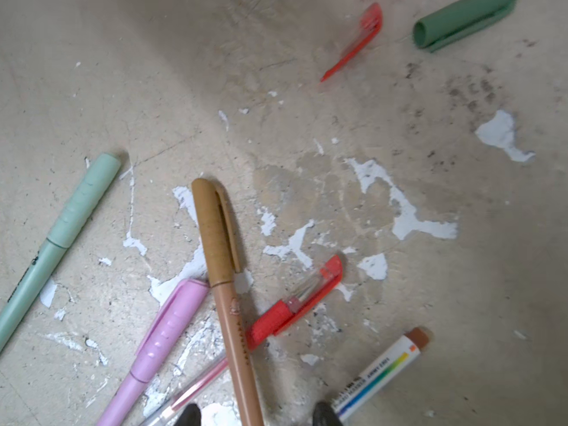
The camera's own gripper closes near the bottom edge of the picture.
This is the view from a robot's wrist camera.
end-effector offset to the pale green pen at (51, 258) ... left: 11.8 cm, up: 1.2 cm, forward: 8.6 cm
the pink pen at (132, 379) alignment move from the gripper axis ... left: 6.5 cm, down: 3.5 cm
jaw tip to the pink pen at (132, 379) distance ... 8.7 cm
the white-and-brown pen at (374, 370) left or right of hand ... right
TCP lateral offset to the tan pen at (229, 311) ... left: 1.3 cm
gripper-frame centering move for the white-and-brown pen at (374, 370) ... right: 5.9 cm, down: 2.5 cm
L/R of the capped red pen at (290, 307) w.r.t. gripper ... right
